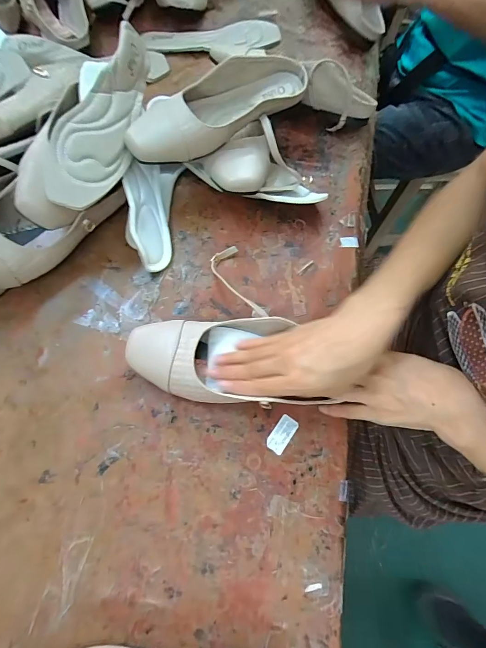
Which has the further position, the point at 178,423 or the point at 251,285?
the point at 251,285

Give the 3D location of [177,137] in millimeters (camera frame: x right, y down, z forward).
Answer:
(-76, -218, 385)

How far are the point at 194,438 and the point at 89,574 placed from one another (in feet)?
0.502

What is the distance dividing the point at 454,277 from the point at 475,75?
541mm

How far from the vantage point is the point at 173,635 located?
290 mm

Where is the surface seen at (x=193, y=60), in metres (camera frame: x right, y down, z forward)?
(-0.087, -0.466, 0.586)

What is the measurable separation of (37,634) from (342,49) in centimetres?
89.7

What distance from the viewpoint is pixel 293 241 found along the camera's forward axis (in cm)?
44.8

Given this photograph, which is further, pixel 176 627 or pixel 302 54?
pixel 302 54

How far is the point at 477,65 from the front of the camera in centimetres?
56.2

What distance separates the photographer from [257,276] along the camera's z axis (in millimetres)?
427

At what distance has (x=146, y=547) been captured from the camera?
1.028ft

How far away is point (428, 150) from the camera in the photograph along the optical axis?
0.646 metres

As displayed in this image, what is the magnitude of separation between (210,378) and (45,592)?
0.249 metres

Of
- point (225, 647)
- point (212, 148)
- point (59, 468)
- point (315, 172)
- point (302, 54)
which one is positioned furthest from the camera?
point (302, 54)

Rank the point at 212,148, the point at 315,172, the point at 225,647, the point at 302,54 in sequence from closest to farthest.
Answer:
the point at 225,647 → the point at 212,148 → the point at 315,172 → the point at 302,54

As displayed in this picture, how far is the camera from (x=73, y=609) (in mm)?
293

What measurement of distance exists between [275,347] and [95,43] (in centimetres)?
74.5

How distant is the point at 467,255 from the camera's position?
30.3cm

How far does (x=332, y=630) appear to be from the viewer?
0.961 feet

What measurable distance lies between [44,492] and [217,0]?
0.870 meters

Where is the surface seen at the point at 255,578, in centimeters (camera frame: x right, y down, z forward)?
(1.2, 24.2, 30.6)

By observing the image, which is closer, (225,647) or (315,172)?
(225,647)
